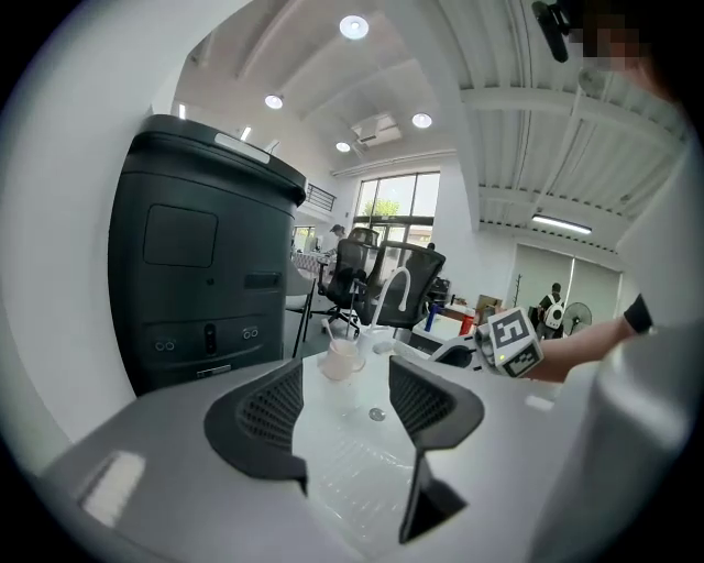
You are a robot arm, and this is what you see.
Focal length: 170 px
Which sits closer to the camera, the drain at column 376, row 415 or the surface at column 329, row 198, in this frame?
The drain at column 376, row 415
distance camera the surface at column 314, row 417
0.30 m
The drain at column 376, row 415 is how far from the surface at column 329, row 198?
7.43 m
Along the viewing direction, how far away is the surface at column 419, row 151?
4.28 m
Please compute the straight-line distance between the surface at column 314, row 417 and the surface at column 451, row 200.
5.74 m
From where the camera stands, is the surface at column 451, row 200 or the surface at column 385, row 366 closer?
The surface at column 385, row 366
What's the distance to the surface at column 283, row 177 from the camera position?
0.36 m
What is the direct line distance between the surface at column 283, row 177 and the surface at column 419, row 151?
6.00 m
